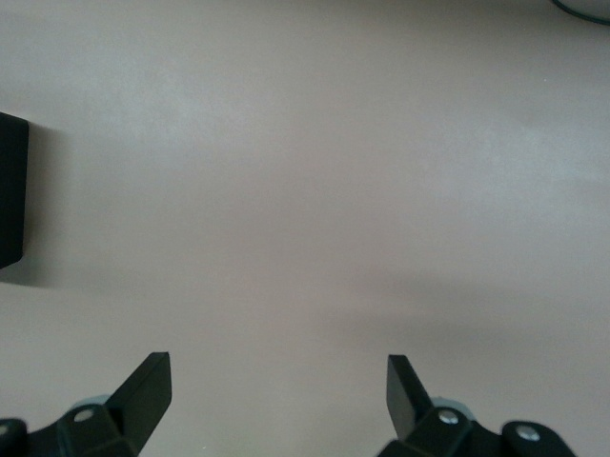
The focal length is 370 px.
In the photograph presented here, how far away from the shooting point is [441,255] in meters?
0.585

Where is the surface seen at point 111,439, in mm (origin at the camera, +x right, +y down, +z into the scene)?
(-52, 55, 96)

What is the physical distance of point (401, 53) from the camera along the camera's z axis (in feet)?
1.785

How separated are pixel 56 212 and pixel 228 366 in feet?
1.197

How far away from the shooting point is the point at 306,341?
602 mm

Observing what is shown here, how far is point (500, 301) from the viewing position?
595 mm

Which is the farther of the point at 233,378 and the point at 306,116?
the point at 233,378

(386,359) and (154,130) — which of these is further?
(386,359)

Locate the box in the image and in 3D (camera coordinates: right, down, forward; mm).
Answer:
[11, 190], at (-432, -57, 534)

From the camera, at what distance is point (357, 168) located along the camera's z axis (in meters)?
0.566

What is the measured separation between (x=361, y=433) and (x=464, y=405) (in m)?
0.181

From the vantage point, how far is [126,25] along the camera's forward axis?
53.6 cm

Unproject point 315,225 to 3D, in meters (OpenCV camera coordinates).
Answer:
(0.012, -0.008, 0.577)

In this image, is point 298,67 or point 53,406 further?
point 53,406

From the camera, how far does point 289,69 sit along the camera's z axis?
546 mm

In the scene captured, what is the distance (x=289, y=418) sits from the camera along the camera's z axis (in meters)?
0.620

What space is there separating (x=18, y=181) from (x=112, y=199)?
0.437 feet

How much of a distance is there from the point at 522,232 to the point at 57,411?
0.820 meters
